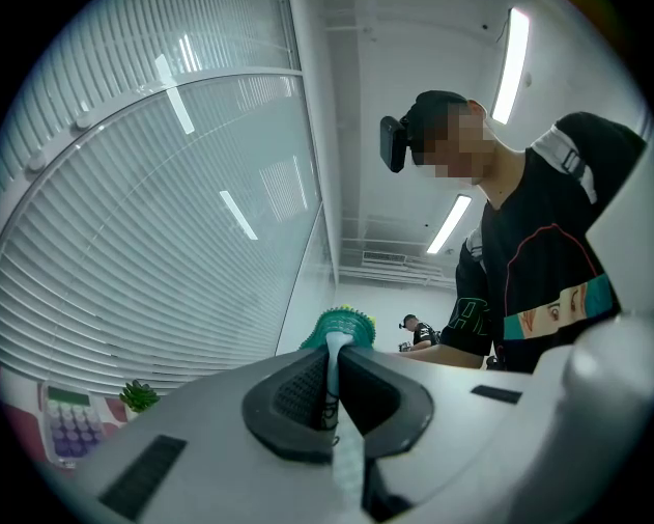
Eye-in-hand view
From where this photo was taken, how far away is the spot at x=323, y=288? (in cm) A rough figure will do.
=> 209
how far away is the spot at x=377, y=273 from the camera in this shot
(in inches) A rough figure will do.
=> 125
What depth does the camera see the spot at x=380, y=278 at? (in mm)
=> 3258
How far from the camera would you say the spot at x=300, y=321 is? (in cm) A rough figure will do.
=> 123
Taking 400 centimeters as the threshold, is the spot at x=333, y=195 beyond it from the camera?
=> no
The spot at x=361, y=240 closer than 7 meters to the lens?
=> yes
